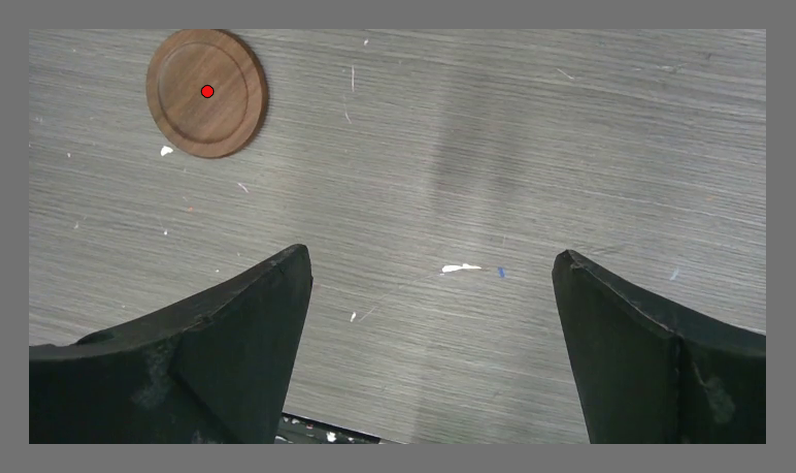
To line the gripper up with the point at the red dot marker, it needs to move 0.159 m left.
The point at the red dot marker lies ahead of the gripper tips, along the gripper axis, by 0.178 m.
